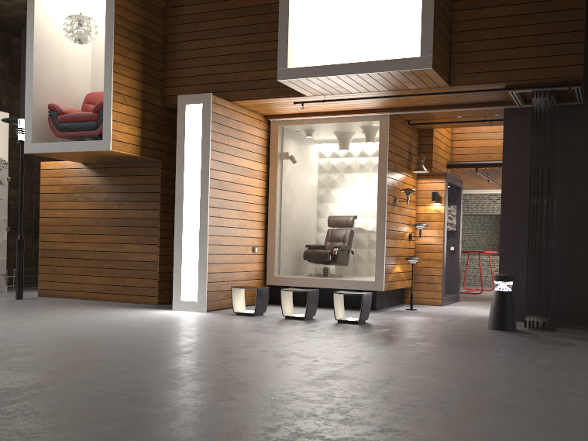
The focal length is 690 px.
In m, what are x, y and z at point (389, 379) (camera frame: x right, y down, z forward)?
(0.70, 1.17, 4.99)

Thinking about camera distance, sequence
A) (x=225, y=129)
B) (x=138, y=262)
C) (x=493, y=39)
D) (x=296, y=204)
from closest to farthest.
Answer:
(x=493, y=39) < (x=225, y=129) < (x=138, y=262) < (x=296, y=204)

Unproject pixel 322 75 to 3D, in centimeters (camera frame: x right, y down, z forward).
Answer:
(36, -178, 857)

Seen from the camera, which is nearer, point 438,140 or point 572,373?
point 572,373

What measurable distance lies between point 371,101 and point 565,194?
119 inches

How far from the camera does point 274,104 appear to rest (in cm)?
1030

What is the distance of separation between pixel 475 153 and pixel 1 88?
908 cm

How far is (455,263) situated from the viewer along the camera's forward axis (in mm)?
12914

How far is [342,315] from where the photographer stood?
8.93 m

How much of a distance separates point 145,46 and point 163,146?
1476 millimetres

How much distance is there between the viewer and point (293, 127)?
11.4m

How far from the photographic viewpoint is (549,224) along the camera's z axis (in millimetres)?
8636

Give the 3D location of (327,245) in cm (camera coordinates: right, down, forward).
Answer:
(59, 44, 1210)

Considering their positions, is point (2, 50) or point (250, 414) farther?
point (2, 50)

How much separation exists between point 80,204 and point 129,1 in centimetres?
334

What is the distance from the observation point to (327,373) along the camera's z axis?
518 cm

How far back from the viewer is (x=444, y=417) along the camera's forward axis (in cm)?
388

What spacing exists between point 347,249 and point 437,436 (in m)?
8.19

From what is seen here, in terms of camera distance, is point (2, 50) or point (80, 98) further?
point (2, 50)

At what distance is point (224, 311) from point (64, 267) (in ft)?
10.7

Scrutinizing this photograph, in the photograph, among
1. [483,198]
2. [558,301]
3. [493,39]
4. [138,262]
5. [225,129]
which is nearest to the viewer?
[493,39]

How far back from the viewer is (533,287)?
8682mm

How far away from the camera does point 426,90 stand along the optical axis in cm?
908
